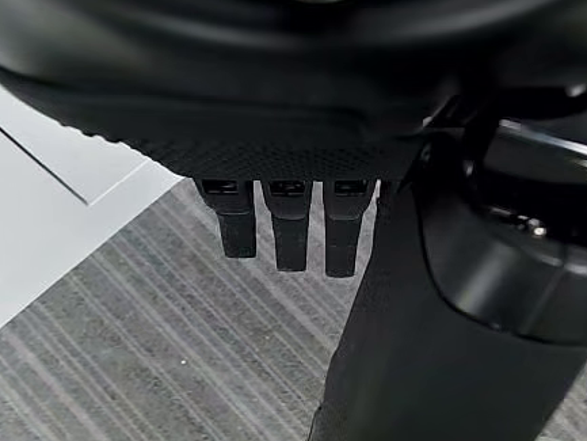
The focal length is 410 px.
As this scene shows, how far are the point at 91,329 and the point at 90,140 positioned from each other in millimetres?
267

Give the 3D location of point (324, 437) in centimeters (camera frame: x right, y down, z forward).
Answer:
(0.8, 5.3, 9.6)

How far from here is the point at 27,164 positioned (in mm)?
426

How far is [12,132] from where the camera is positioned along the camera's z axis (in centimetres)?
39.0

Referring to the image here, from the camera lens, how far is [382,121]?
62mm

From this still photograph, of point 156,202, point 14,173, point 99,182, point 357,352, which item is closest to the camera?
point 357,352

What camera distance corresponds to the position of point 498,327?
6.4cm

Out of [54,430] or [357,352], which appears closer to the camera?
[357,352]

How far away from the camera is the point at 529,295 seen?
0.197 ft

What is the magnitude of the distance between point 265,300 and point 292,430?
185 millimetres

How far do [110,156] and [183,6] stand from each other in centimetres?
49.3

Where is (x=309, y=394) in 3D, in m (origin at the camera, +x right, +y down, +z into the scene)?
(0.023, 0.245, 0.561)

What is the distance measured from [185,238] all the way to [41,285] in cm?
19.6

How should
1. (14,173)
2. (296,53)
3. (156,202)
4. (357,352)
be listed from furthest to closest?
1. (156,202)
2. (14,173)
3. (357,352)
4. (296,53)

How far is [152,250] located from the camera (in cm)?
61.5

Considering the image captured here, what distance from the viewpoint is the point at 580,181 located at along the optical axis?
61mm

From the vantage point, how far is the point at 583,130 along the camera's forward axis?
0.06 metres

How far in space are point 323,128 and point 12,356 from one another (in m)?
0.66

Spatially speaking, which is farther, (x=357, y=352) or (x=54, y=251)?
(x=54, y=251)

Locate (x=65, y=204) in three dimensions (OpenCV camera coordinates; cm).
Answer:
(-26.3, -1.7, 50.4)

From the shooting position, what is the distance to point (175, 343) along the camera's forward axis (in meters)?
0.57

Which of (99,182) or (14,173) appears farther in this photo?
(99,182)
